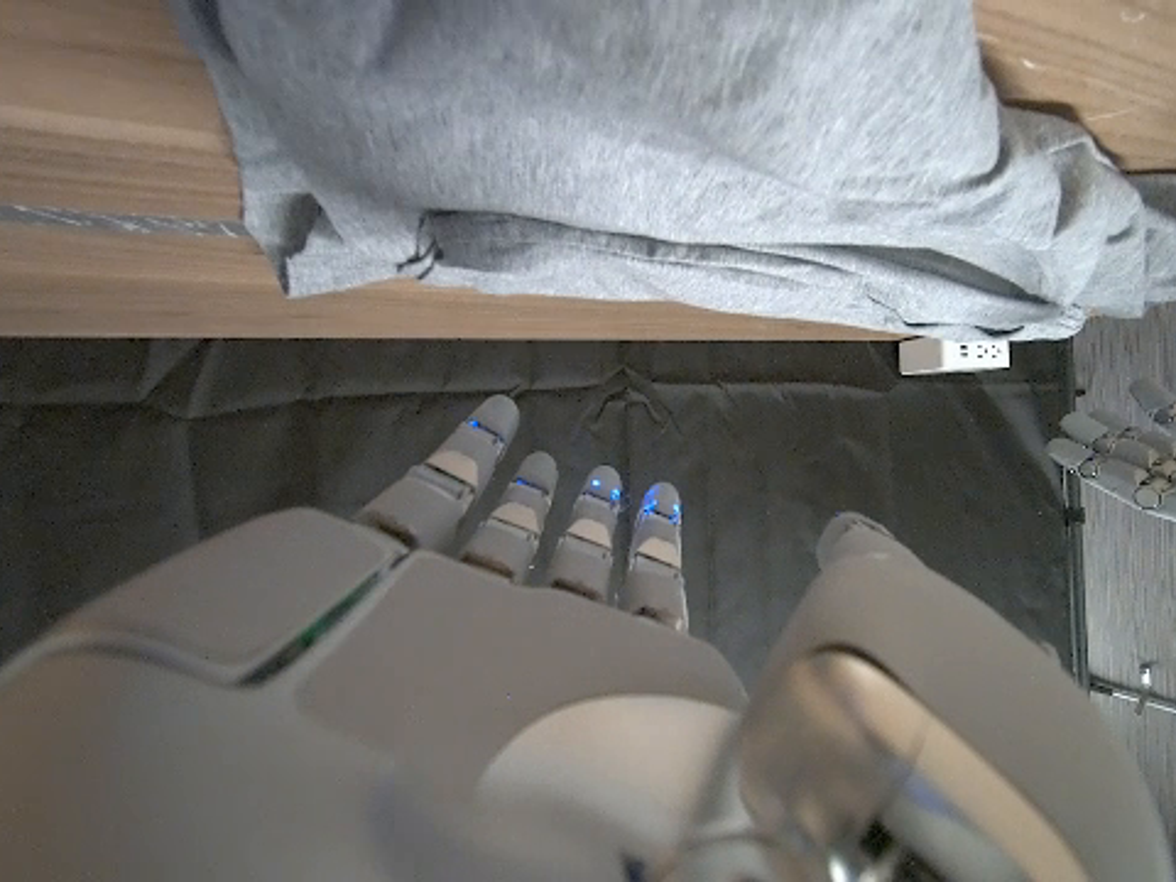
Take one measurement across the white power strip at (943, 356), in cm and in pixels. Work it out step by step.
Physical span ≈ 15.4 cm
Edges: (900, 356), (1008, 356)
Span in pixels = 1008 − 900 = 108 px
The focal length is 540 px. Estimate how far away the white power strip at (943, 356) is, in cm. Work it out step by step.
Distance from the camera = focal length × physical span / span in pixels = 540 × 15.4 / 108 = 77.0 cm
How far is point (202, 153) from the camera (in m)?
0.186
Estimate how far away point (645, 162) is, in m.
0.173
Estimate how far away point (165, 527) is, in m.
0.434
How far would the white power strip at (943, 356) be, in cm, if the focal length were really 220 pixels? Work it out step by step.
Distance from the camera = focal length × physical span / span in pixels = 220 × 15.4 / 108 = 31.4 cm
